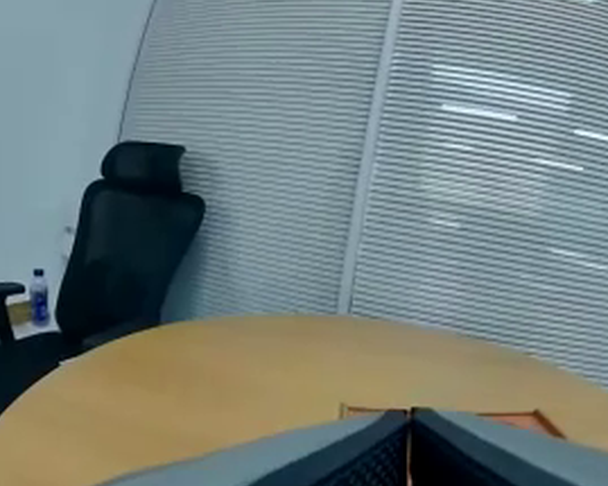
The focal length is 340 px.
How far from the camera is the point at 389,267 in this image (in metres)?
1.01

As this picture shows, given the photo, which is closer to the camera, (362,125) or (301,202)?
(362,125)

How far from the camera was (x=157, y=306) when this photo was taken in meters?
1.14

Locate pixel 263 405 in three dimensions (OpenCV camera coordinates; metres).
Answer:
(-0.065, 0.223, 0.464)

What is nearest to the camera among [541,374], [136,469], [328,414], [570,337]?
[136,469]

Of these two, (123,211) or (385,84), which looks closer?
(385,84)

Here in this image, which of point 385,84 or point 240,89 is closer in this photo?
point 385,84

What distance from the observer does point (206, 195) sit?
1288 mm

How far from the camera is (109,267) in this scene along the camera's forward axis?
121.3cm

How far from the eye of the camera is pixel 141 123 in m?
1.42

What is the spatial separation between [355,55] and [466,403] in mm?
1040

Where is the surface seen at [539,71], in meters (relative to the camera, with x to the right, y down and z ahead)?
(0.662, -0.531, 0.784)

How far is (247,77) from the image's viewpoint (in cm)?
119.5

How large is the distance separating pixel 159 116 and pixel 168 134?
0.10 m

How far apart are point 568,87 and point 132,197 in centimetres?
149.7

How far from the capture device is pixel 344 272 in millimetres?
1062

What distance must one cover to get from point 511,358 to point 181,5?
69.19 inches

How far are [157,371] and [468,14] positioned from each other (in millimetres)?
1206

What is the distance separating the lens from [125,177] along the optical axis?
1.25 meters

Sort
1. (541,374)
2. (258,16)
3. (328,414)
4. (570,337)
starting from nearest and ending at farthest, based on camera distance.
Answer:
(328,414) < (541,374) < (570,337) < (258,16)

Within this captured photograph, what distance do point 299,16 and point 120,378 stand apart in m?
1.18

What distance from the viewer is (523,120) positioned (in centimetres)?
81.7

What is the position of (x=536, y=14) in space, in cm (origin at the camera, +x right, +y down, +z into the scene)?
(66.5, -73.4, 77.0)
